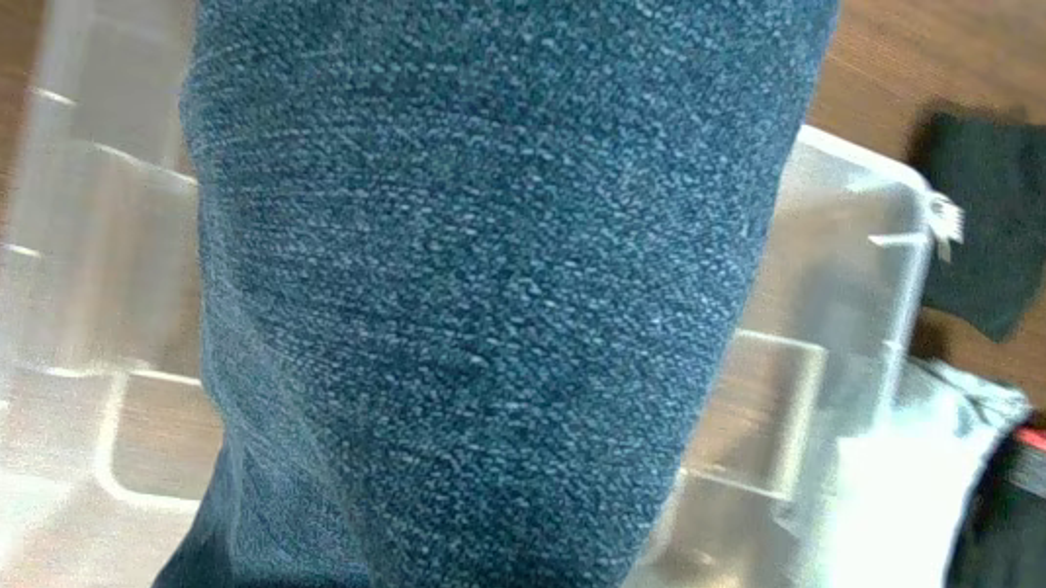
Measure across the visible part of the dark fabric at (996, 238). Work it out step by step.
Physical span ≈ 17.8 cm
Endpoints: (990, 121), (1002, 341)
Apparent span = √((1002 − 990)² + (341 − 121)²) = 220 px
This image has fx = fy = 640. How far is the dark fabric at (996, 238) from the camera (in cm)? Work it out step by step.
Depth = focal length × physical span ÷ apparent span = 640 × 17.8 ÷ 220 = 51.8 cm
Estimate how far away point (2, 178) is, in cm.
31.1
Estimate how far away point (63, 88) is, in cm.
20.5
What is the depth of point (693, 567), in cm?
46.1
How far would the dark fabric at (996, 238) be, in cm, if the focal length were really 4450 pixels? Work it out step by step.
Depth = focal length × physical span ÷ apparent span = 4450 × 17.8 ÷ 220 = 360.0 cm
